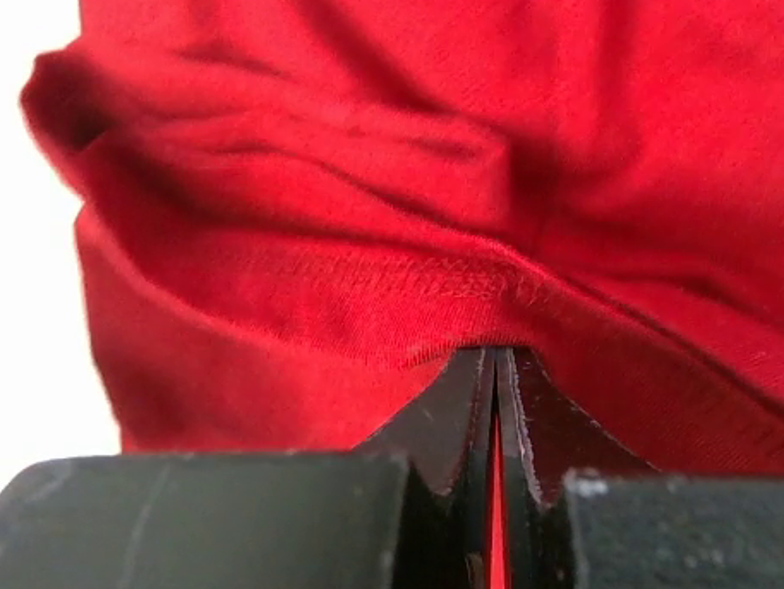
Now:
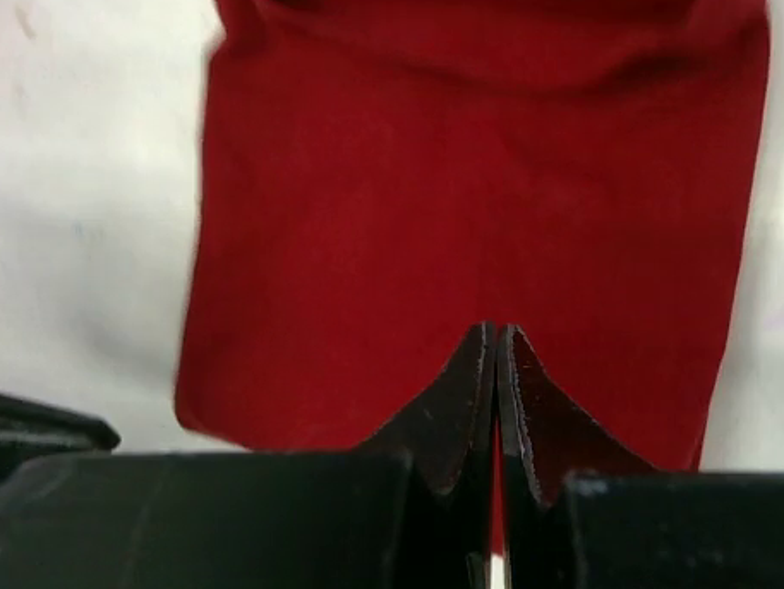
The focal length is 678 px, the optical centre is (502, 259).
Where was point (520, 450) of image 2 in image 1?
on the gripper
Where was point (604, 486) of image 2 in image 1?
on the gripper
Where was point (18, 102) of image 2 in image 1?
out of view
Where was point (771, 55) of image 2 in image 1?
out of view
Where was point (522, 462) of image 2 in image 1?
on the gripper
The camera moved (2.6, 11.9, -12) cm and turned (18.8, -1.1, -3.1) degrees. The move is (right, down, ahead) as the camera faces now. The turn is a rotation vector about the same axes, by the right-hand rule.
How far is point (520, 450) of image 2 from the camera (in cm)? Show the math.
Match in image 1: it moves with the camera, so can't triangulate
Depth by eye ≈ 8.3 cm
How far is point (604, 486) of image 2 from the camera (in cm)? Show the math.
Match in image 1: it moves with the camera, so can't triangulate
Depth by eye ≈ 3.3 cm
